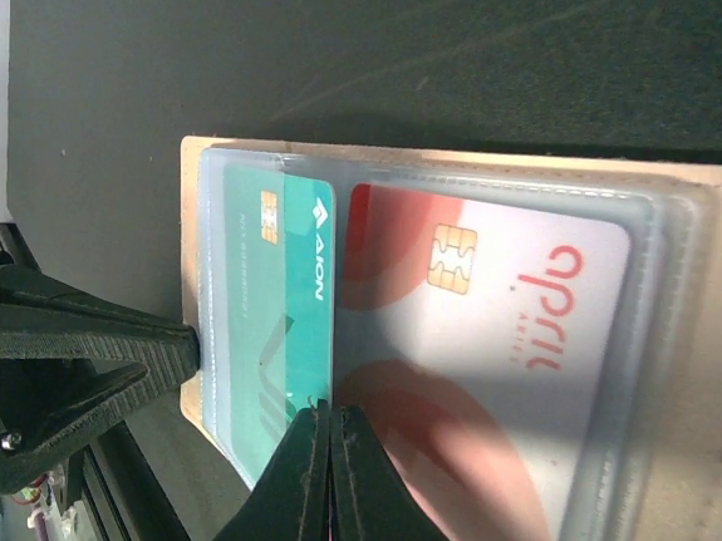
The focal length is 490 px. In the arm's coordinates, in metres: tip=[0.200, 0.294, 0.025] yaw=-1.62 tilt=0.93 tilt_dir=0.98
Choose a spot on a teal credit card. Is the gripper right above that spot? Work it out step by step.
Teal credit card: pixel (278, 215)
Where the gripper would land: (397, 410)
Offset right in the image ~ -0.022 m
Offset up in the image ~ 0.044 m
Image right, in the arm's axes = (cos(yaw), sin(yaw)) = (cos(-1.62), sin(-1.62)) = (-0.049, -0.999)
Image up, in the arm's axes = (-sin(yaw), cos(yaw)) = (0.999, -0.049)
Move = offset right * image right + offset up * image up = -0.022 * (-0.049, -0.999) + 0.044 * (0.999, -0.049) = (0.045, 0.020) m
New position = tip + move = (0.200, 0.294) + (0.045, 0.020) = (0.245, 0.314) m
Distance to move = sqrt(0.045**2 + 0.020**2) = 0.049 m
Lined up (within 0.02 m)? 0.049 >= 0.02, so no
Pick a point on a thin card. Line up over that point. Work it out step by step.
Thin card: pixel (476, 310)
Where the gripper would land: (397, 410)
Offset right in the image ~ 0.025 m
Offset up in the image ~ 0.025 m
Image right, in the arm's axes = (cos(yaw), sin(yaw)) = (cos(-1.62), sin(-1.62)) = (-0.049, -0.999)
Image up, in the arm's axes = (-sin(yaw), cos(yaw)) = (0.999, -0.049)
Move = offset right * image right + offset up * image up = 0.025 * (-0.049, -0.999) + 0.025 * (0.999, -0.049) = (0.024, -0.026) m
New position = tip + move = (0.200, 0.294) + (0.024, -0.026) = (0.224, 0.268) m
Distance to move = sqrt(0.024**2 + (-0.026)**2) = 0.035 m
Lined up before moving (within 0.02 m)? 0.035 >= 0.02, so no
